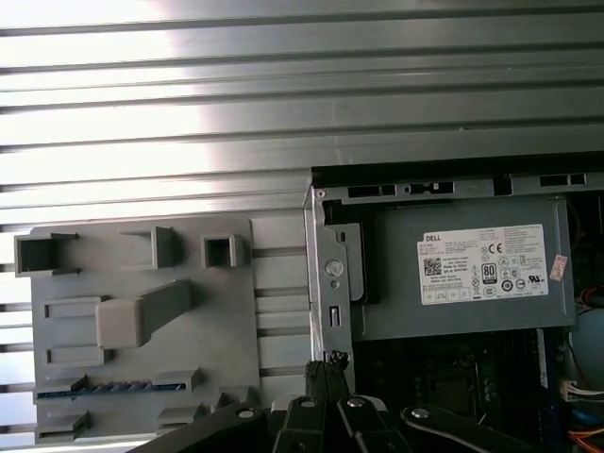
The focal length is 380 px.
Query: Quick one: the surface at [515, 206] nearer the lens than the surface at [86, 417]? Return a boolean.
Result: True
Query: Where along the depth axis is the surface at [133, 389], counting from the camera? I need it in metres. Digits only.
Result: 0.354
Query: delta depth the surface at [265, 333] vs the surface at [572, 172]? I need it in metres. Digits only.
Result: 0.161
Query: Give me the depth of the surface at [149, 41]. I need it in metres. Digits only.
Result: 0.382
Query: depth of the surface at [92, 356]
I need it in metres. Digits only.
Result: 0.354
